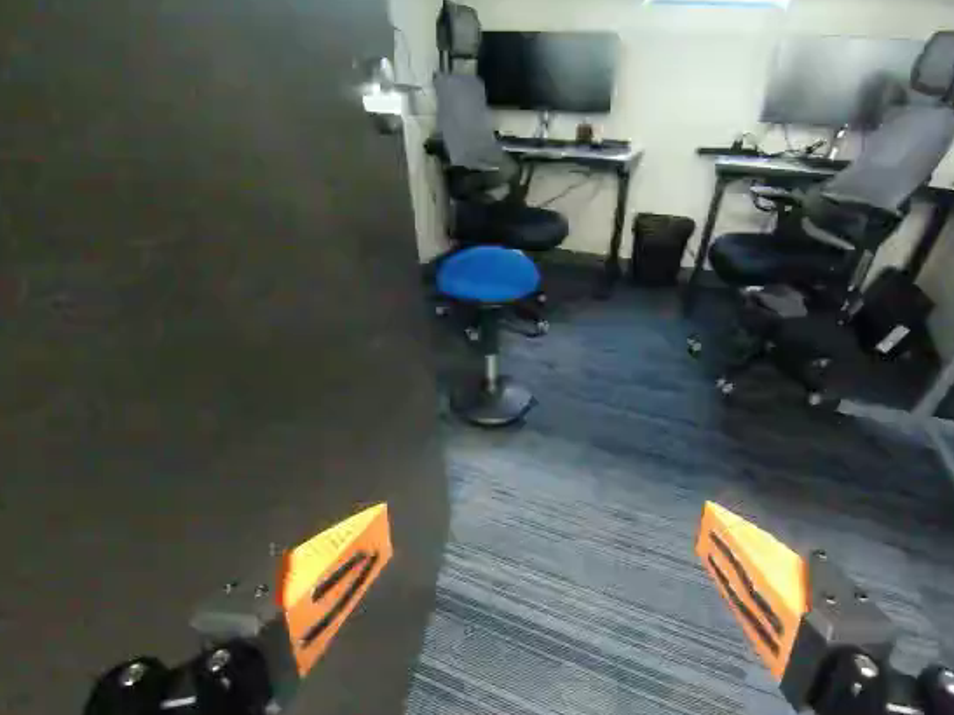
0.5 ft wide hole, the black bin pass or not
True or false?

false

How far is the round blue stool from the black bin? Tell me briefly.

Roughly 5.6 ft.

Distance from camera: which is greater, the round blue stool or the silver handle? Answer in a sentence.

The round blue stool is the farther one.

